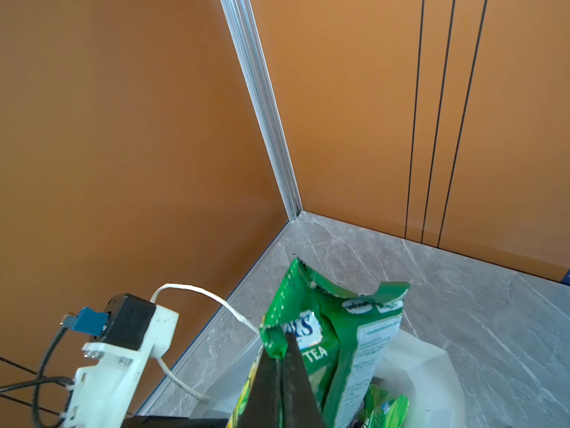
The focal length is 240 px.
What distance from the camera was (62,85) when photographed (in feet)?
1.058

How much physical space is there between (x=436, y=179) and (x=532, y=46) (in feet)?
0.750

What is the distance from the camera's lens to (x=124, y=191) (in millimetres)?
412

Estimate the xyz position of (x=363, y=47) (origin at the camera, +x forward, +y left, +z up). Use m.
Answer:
(0.424, -0.139, 0.276)

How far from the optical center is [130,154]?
1.335 feet

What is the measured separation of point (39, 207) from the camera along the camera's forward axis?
1.089 feet

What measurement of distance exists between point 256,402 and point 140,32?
0.506 m

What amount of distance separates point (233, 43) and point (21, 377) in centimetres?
66.3

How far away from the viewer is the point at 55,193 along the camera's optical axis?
341 millimetres

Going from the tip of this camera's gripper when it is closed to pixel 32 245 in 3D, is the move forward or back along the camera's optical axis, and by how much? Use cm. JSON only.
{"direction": "forward", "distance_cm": 23.8}

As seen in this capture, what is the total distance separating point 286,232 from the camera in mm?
742

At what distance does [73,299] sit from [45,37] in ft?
1.166

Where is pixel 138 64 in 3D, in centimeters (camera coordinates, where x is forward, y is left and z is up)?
(38.7, 24.3, 23.1)

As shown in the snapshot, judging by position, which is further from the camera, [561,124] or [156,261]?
[156,261]

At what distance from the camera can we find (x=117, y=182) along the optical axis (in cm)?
40.0

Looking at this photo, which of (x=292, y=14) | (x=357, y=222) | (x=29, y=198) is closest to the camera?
(x=29, y=198)

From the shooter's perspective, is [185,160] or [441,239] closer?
[185,160]

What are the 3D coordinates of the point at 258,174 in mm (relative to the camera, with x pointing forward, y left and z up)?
(667, 74, 104)

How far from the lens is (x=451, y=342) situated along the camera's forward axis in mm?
434

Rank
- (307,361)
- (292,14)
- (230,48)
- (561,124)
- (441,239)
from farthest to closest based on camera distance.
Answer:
1. (441,239)
2. (230,48)
3. (292,14)
4. (561,124)
5. (307,361)

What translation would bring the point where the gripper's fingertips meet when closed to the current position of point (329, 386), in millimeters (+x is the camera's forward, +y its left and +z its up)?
(3, -19, -16)

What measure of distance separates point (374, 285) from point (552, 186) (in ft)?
1.109

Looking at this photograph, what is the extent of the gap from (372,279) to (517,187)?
30.7 cm

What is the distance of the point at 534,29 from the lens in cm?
30.5

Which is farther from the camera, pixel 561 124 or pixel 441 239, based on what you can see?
pixel 441 239

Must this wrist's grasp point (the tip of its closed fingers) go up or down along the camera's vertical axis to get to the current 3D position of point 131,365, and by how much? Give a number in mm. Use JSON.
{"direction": "down", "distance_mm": 47}

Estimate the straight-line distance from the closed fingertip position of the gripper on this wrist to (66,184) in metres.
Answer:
0.421
